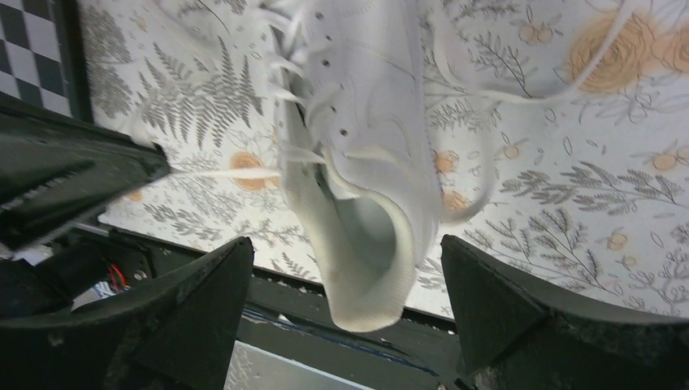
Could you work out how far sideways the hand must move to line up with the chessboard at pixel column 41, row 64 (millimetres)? left 303 mm
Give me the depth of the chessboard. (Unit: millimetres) 345 mm
